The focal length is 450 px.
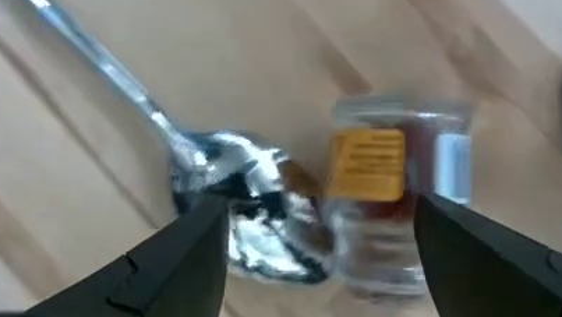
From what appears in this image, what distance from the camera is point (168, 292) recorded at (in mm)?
67

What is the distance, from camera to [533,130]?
15.8 cm

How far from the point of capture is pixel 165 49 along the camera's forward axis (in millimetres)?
154

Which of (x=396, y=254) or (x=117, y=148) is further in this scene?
(x=117, y=148)

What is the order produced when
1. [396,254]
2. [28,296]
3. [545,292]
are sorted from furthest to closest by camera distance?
1. [28,296]
2. [396,254]
3. [545,292]

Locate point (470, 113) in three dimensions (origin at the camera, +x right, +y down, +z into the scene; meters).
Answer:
(0.067, -0.016, 0.157)

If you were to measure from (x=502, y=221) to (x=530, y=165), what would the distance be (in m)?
0.02

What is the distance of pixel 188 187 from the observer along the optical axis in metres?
0.15

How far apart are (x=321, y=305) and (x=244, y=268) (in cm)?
2.9

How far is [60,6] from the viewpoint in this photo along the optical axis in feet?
0.50

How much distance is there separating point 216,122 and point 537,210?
0.379 feet

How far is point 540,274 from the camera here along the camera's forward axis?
66 millimetres

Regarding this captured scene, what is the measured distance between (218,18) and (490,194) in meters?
0.11

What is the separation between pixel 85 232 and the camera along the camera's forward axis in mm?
152

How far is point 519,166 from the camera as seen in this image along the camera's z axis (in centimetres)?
15.7

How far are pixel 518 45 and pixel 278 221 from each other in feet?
0.34

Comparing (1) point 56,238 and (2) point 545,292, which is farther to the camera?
(1) point 56,238

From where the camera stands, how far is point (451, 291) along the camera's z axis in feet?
0.29

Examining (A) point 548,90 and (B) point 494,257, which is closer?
(B) point 494,257

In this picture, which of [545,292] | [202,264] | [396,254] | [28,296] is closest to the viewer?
[545,292]

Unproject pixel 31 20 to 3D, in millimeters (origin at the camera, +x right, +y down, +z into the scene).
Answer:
(-85, -47, 153)

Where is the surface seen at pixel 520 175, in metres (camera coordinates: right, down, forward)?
(0.084, 0.006, 0.157)
